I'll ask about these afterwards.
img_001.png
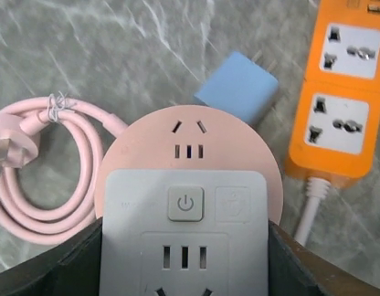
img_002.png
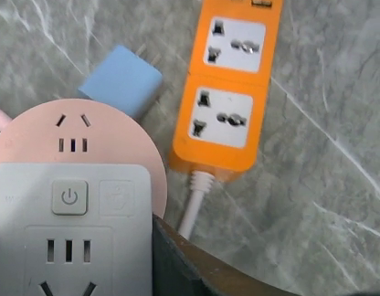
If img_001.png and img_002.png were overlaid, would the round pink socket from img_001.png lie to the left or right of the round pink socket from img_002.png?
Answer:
right
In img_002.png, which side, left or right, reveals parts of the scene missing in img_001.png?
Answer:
right
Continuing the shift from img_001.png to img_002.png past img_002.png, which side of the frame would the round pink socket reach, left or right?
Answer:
left
